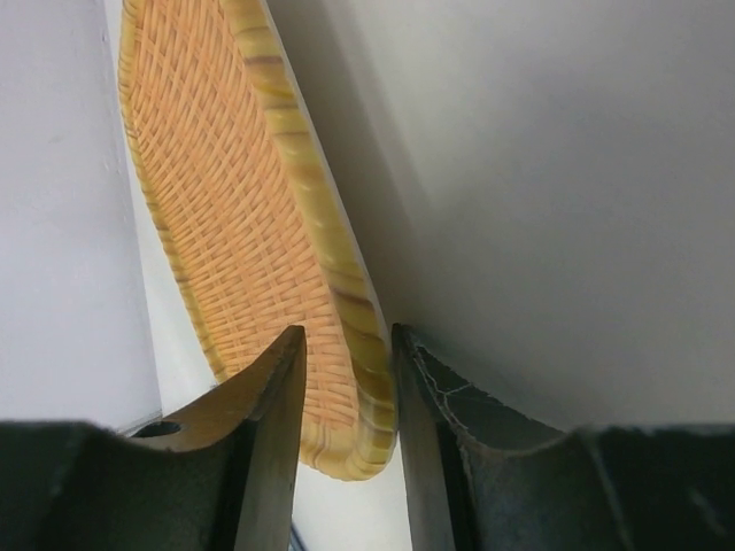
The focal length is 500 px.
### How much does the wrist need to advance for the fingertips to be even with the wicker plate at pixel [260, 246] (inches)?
2.4in from the fingertips.

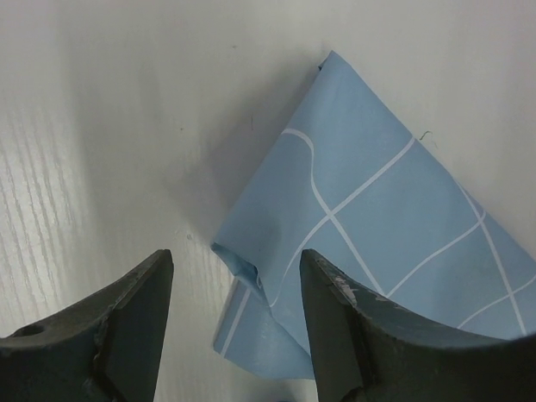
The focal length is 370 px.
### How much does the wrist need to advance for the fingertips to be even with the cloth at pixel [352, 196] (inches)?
2.3in from the fingertips.

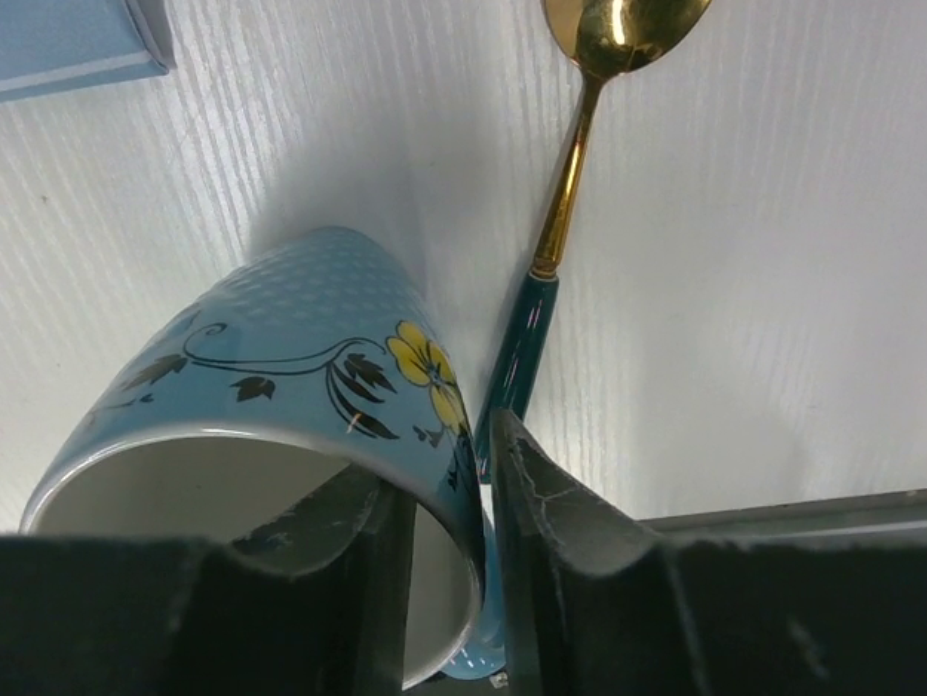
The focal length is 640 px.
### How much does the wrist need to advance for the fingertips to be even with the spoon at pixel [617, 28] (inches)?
2.8in from the fingertips.

